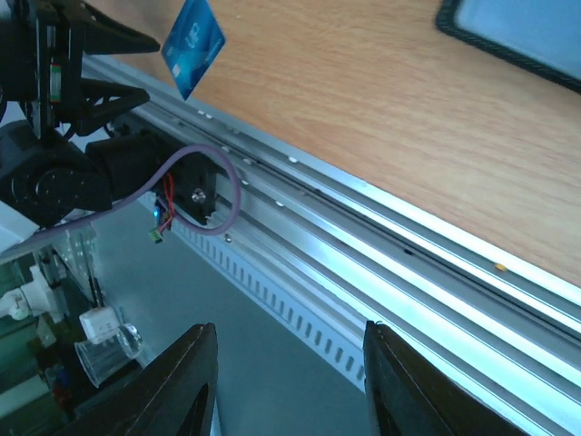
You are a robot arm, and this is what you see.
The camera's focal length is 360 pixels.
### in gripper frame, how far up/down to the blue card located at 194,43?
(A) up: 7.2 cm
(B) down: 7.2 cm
A

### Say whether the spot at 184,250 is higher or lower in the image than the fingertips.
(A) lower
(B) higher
B

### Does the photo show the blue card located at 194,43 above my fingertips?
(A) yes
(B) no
A

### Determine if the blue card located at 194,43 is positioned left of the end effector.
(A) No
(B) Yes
B

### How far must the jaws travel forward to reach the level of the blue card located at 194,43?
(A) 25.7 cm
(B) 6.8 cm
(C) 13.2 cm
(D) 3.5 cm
A

